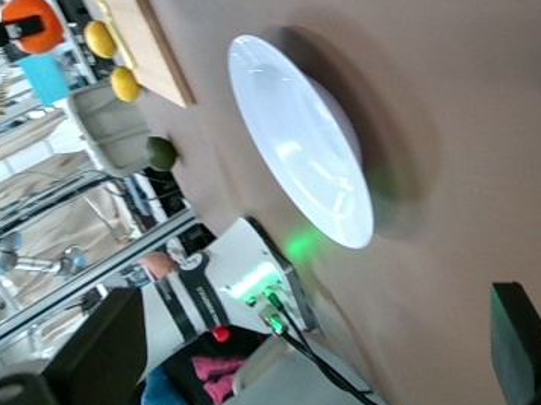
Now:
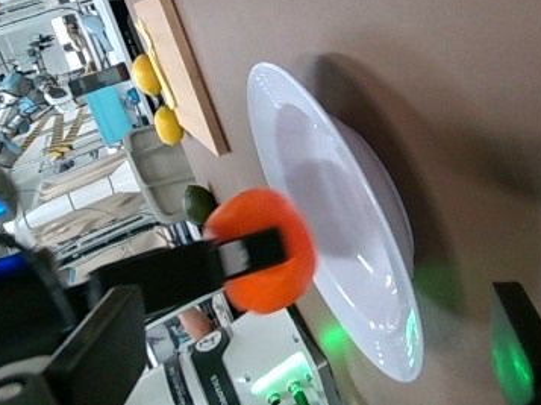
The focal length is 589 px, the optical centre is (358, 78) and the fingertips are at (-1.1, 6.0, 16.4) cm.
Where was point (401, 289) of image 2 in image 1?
[355, 185]
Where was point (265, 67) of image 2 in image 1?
[248, 38]
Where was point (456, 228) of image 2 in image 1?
[390, 139]
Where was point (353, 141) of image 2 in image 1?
[317, 88]
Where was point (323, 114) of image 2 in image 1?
[296, 70]
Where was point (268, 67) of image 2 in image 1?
[251, 38]
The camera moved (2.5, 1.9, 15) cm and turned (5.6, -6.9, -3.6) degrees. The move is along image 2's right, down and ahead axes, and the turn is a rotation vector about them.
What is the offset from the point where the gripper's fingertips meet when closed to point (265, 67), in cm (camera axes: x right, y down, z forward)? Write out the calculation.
Same point in image 1: (248, 38)
Lens distortion: small
Corrected for the turn = (248, 38) rotated by (-5.6, 6.9, 3.6) degrees = (321, 91)
Shift in x = 321 − 265 = 56 px
Pixels from centre = 321 − 358 = -37 px
Depth = (focal length × move right − pixels from centre × move ahead) ÷ shift = (589 × 2.5 − (-37) × 15) ÷ 56 = (1472.5 − (-555)) ÷ 56 = 2027.5 ÷ 56 = 36.2 cm
Right of the camera = (x − centre x) × depth ÷ focal length = (265 − 358) × 36.2 ÷ 589 = -5.7 cm
Down from the camera = (y − centre y) × depth ÷ focal length = (67 − 78) × 36.2 ÷ 589 = -0.7 cm
Offset = (right, down, depth) − fingertips = (-5.7, -0.7, 36.2) − (-1.1, 6.0, 16.4) = (-4.6, -6.7, 19.8) cm
Would the fingertips close on that exact spot? no
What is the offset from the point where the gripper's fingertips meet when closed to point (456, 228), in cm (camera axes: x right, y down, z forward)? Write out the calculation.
Same point in image 1: (390, 139)
Lens distortion: small
Corrected for the turn = (390, 139) rotated by (-5.6, 6.9, 3.6) degrees = (457, 203)
Shift in y = 203 − 228 = -25 px
Pixels from centre = 203 − 78 = 125 px
Depth = (focal length × move down − pixels from centre × move ahead) ÷ shift = (589 × 1.9 − 125 × 15) ÷ (-25) = (1119.1 − 1875) ÷ (-25) = -755.9 ÷ (-25) = 30.2 cm
Right of the camera = (x − centre x) × depth ÷ focal length = (456 − 358) × 30.2 ÷ 589 = 5.0 cm
Down from the camera = (y − centre y) × depth ÷ focal length = (228 − 78) × 30.2 ÷ 589 = 7.7 cm
Offset = (right, down, depth) − fingertips = (5.0, 7.7, 30.2) − (-1.1, 6.0, 16.4) = (6.1, 1.7, 13.8) cm
Would the fingertips close on that exact spot? no
